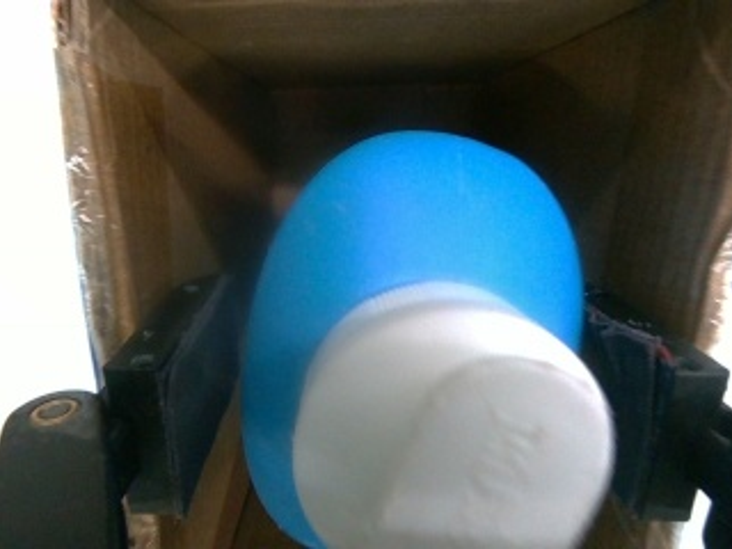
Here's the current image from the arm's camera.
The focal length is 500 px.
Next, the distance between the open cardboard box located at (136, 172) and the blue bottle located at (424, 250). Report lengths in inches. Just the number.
2.1
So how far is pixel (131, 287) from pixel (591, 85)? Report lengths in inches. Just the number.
3.7
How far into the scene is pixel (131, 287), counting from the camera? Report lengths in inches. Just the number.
2.8
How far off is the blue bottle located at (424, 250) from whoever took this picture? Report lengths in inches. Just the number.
2.6
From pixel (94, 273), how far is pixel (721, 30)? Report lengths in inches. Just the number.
4.0
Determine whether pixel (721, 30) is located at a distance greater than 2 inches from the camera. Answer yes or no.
Yes
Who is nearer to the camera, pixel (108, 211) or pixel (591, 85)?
pixel (108, 211)
